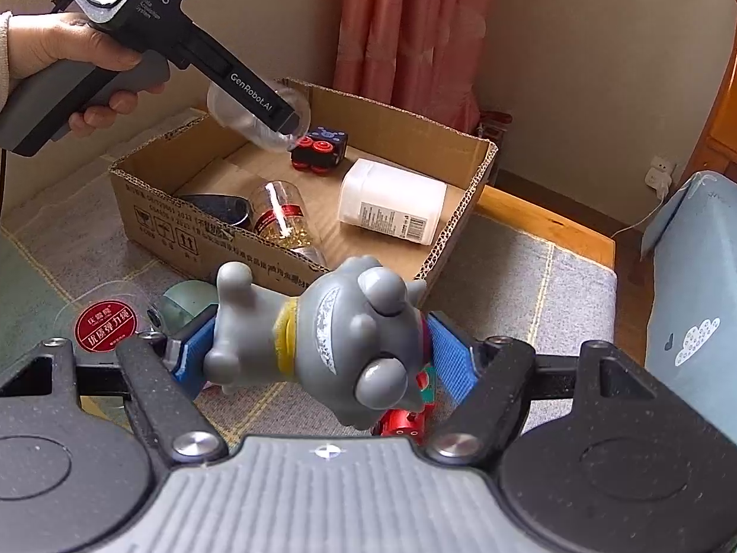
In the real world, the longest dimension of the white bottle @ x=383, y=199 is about 8.4 cm.
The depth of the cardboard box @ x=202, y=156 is 42.4 cm.
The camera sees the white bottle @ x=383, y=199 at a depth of 35.4 cm.
